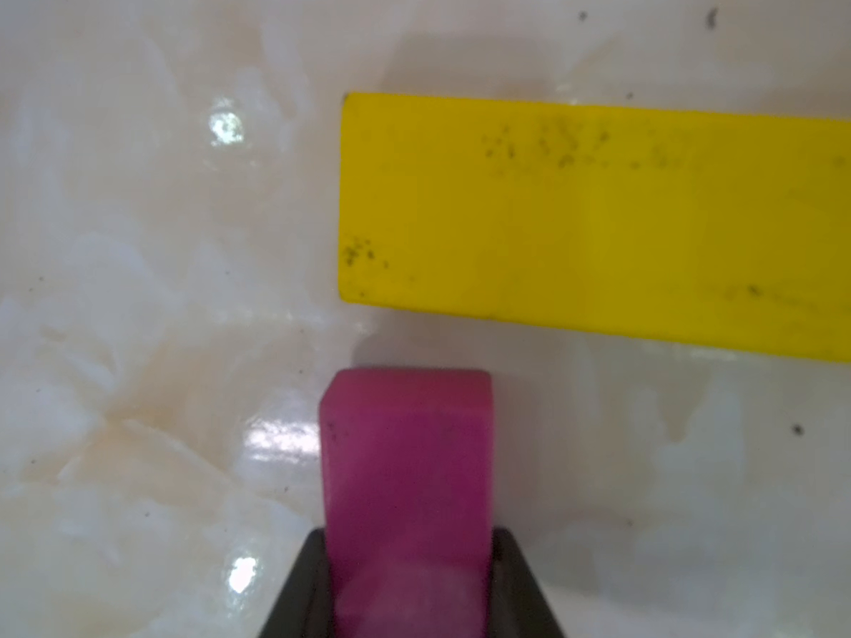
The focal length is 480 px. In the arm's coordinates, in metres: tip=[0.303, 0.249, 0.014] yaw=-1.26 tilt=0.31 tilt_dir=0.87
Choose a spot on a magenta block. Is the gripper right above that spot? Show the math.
Magenta block: at (406, 465)
Spot straight below the gripper: (429, 567)
Offset right in the image ≈ -0.002 m
Offset up in the image ≈ 0.028 m
Image right, in the arm's axes = (cos(yaw), sin(yaw)) = (cos(-1.26), sin(-1.26)) = (0.306, -0.952)
Image up, in the arm's axes = (-sin(yaw), cos(yaw)) = (0.952, 0.306)
Move = offset right × image right + offset up × image up = -0.002 × (0.306, -0.952) + 0.028 × (0.952, 0.306) = (0.026, 0.010) m
Target = tip + move = (0.303, 0.249) + (0.026, 0.010) = (0.329, 0.259) m
Length of the move = √(0.026² + 0.010²) = 0.028 m
Lined up (within 0.02 m)? 0.028 ≥ 0.02, so no
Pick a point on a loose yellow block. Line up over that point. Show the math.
Loose yellow block: at (705, 234)
Spot straight below the gripper: (429, 567)
Offset right in the image ≈ 0.041 m
Offset up in the image ≈ 0.062 m
Image right, in the arm's axes = (cos(yaw), sin(yaw)) = (cos(-1.26), sin(-1.26)) = (0.306, -0.952)
Image up, in the arm's axes = (-sin(yaw), cos(yaw)) = (0.952, 0.306)
Move = offset right × image right + offset up × image up = 0.041 × (0.306, -0.952) + 0.062 × (0.952, 0.306) = (0.072, -0.020) m
Target = tip + move = (0.303, 0.249) + (0.072, -0.020) = (0.375, 0.229) m
Length of the move = √(0.072² + (-0.020)²) = 0.075 m
Lined up to begin with (within 0.02 m)? 0.075 ≥ 0.02, so no
